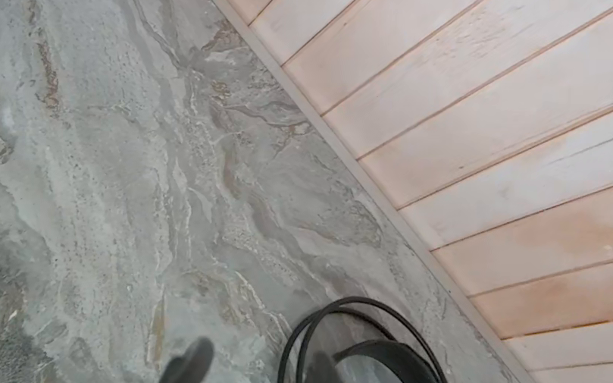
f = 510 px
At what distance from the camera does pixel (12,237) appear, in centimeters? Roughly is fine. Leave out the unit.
39
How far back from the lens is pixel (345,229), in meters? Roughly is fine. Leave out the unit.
0.59
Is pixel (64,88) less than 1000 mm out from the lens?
Yes.
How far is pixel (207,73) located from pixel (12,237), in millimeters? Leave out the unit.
246
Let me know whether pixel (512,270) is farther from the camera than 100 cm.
No.
